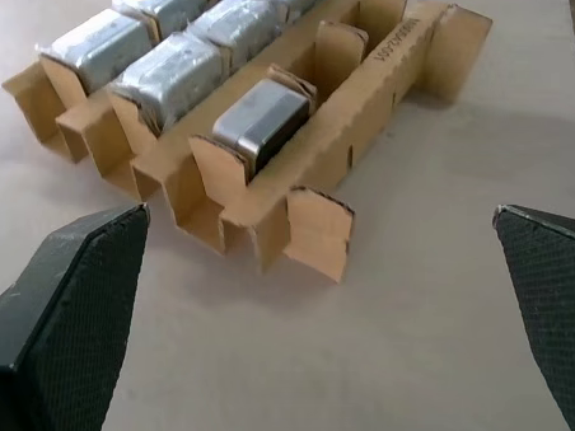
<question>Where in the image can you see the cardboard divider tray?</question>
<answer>(392, 40)</answer>
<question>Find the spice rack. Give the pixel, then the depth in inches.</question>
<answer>The camera can't see the spice rack from here.</answer>
